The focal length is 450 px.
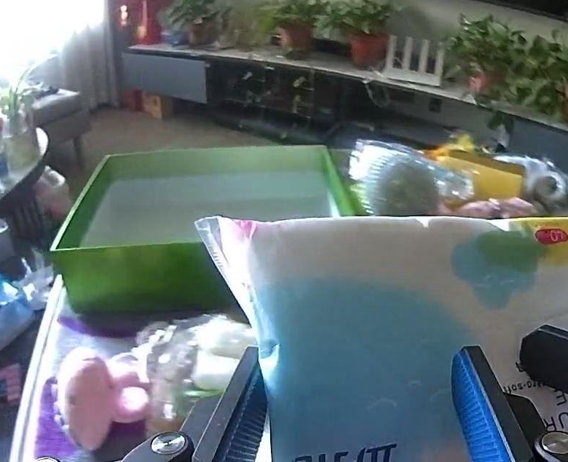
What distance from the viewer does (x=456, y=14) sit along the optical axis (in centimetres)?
148.8

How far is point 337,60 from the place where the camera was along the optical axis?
1745 millimetres

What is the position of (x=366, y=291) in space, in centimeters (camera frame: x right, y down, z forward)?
(2.2, 1.6, 12.1)

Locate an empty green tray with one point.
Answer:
(129,245)

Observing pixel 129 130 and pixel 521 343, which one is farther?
pixel 129 130

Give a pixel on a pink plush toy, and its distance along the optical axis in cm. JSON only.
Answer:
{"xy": [100, 399], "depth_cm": 26.9}

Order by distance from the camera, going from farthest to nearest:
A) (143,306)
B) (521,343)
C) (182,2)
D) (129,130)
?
1. (129,130)
2. (182,2)
3. (143,306)
4. (521,343)

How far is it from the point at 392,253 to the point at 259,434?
6.4 centimetres

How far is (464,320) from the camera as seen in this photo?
0.402ft

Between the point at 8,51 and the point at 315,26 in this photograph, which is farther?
the point at 8,51

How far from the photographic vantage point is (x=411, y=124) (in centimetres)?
174.0

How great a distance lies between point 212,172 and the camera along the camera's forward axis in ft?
1.75

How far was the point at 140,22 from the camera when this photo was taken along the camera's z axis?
7.224 feet

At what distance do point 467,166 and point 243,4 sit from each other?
6.384 ft

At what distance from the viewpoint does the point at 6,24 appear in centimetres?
194.3

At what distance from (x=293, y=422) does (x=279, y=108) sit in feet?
6.25

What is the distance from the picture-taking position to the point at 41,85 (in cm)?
179.2

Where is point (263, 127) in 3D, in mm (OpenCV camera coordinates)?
(-98, -463, 1998)

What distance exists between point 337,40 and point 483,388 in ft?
6.01
